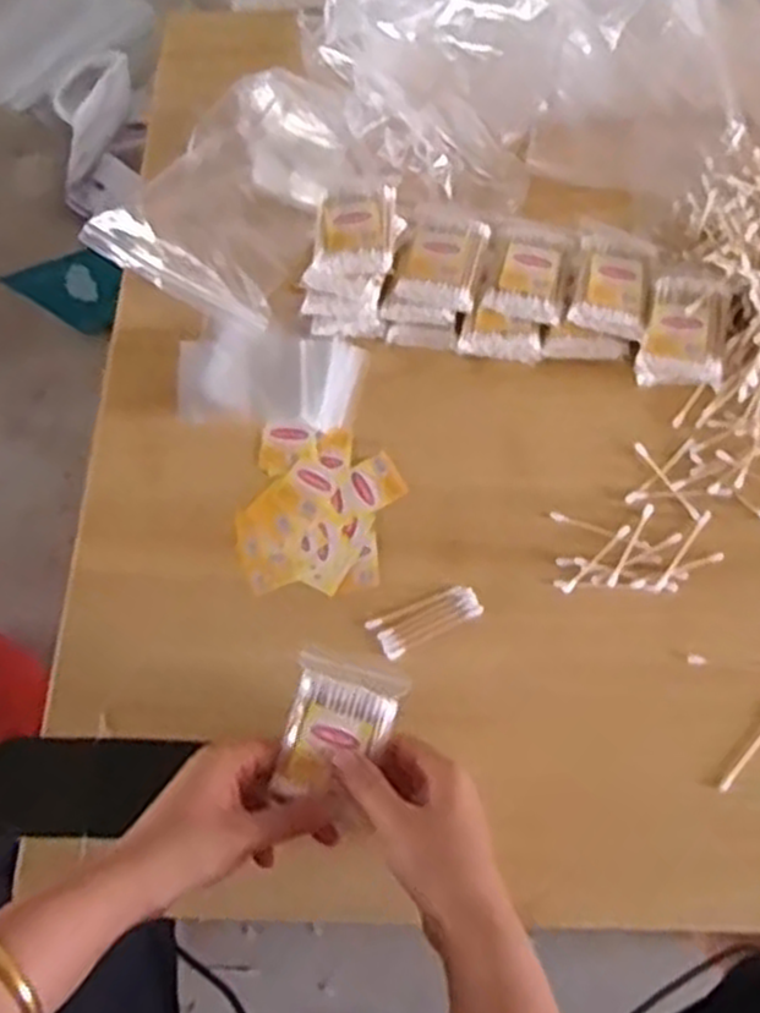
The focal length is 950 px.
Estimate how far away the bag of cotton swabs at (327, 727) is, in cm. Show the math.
Edge pixels: (320, 651), (284, 799)
Actual size: about 8.9 cm
Size in the image = sqrt((320 - 284)^2 + (799 - 651)^2) = 152 px
Distance = focal length * actual size / size in the image = 950 * 8.9 / 152 = 55.6 cm
